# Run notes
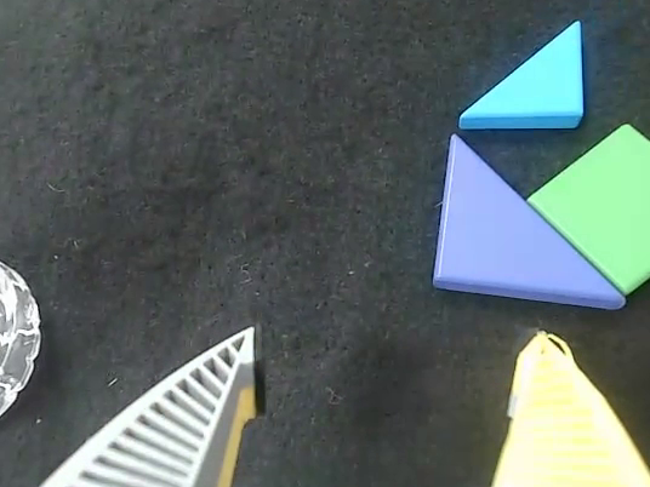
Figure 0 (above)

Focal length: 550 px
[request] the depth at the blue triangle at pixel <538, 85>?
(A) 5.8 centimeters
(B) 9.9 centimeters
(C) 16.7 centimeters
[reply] C
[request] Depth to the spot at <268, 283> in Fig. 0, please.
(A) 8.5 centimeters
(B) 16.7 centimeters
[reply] B
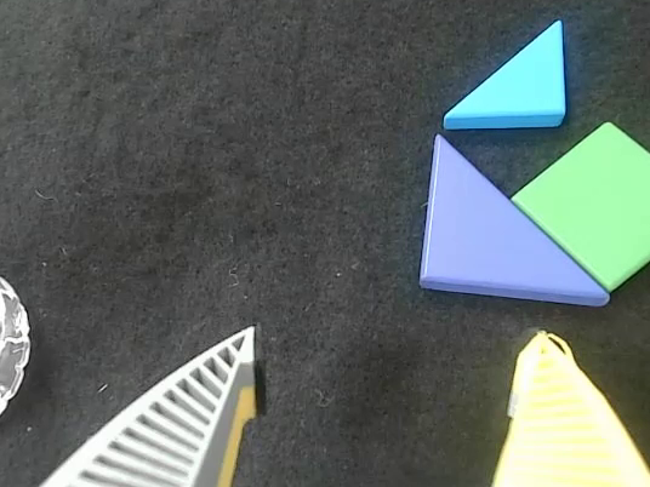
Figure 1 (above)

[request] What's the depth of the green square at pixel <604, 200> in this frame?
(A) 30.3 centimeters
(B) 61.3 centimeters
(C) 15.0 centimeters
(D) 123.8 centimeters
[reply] C
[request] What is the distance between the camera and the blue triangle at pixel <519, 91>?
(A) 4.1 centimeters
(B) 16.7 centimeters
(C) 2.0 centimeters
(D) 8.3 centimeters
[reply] B
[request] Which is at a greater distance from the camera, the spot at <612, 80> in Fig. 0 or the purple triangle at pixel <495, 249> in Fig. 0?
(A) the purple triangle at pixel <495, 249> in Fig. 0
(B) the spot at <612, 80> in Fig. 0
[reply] B
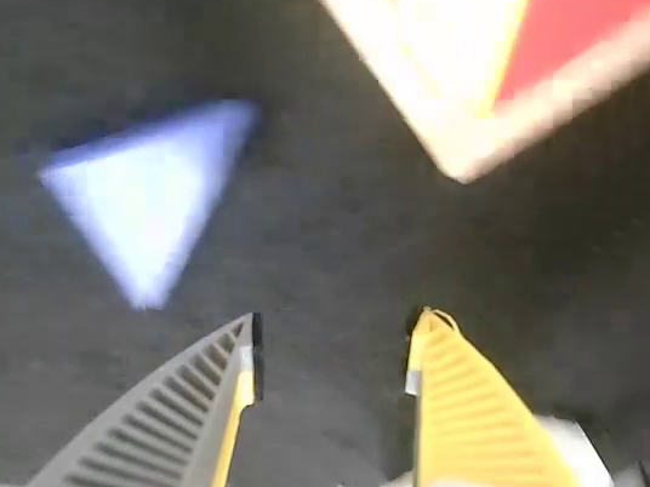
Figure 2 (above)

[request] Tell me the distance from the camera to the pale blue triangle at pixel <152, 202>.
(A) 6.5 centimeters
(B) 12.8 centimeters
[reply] B
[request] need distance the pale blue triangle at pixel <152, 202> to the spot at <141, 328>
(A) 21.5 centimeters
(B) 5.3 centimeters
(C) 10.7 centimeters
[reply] B
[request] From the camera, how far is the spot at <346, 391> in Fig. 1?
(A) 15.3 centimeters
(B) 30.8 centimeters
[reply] A
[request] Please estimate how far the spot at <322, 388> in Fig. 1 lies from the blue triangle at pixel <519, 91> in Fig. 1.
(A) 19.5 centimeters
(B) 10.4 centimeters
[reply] B
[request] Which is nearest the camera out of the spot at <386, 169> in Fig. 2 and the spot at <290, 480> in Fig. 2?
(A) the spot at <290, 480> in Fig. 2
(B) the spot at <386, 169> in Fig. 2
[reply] B
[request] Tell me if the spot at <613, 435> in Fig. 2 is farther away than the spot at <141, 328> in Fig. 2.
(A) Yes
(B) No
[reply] A
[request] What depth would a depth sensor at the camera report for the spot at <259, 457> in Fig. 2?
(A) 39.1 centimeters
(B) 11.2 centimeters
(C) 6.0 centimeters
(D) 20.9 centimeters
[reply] D
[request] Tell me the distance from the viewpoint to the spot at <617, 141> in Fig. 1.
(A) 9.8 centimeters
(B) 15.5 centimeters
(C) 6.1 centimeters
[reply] B
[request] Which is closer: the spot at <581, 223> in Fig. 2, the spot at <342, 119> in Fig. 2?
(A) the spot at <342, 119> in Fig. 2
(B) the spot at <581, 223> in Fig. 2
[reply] A
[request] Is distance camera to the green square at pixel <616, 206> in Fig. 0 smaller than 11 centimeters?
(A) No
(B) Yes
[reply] A
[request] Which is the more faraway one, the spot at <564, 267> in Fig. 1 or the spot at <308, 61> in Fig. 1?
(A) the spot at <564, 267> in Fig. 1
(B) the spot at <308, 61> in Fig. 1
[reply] B
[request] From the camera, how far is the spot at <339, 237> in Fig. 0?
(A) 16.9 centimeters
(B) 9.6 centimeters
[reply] A
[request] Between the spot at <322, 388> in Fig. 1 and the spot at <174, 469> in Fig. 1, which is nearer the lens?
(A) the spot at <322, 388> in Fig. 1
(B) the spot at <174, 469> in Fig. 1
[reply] B
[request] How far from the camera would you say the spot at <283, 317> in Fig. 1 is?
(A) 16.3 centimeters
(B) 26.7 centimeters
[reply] A
